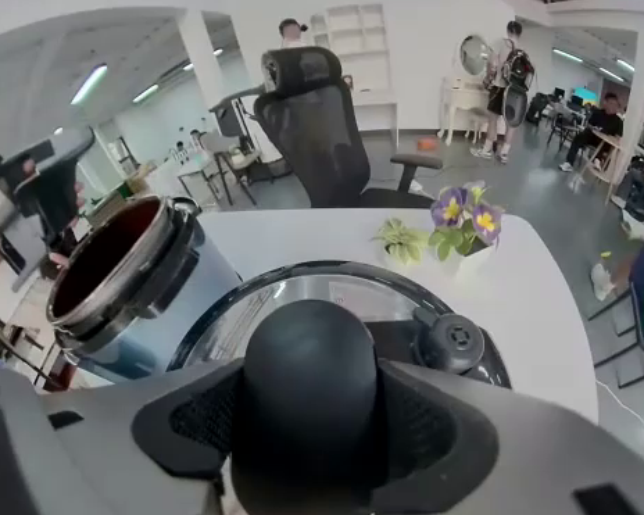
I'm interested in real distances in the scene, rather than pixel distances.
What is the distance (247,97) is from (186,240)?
7.883 feet

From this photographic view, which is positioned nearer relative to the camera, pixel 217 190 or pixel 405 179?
pixel 405 179

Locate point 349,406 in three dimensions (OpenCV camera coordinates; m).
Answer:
(0.011, 0.057, 0.071)

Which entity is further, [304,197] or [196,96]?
[196,96]

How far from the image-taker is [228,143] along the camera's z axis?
76.38 inches

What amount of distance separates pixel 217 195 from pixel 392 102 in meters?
2.56

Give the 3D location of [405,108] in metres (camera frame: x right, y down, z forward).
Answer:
(1.291, -2.250, 2.691)

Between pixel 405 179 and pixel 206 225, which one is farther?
pixel 405 179

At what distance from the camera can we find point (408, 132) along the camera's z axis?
2.98 m

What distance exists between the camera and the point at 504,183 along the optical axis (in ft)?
6.00

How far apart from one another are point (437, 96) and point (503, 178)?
5.217ft

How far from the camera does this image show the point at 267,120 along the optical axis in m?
0.60

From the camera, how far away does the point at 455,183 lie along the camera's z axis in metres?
1.92

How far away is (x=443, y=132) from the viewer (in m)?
2.73

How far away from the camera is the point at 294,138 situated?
2.243 ft

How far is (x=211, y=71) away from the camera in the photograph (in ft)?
6.34

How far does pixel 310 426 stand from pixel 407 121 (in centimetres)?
379.4

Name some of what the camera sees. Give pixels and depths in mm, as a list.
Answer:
- cooker [126,263]: 155 mm
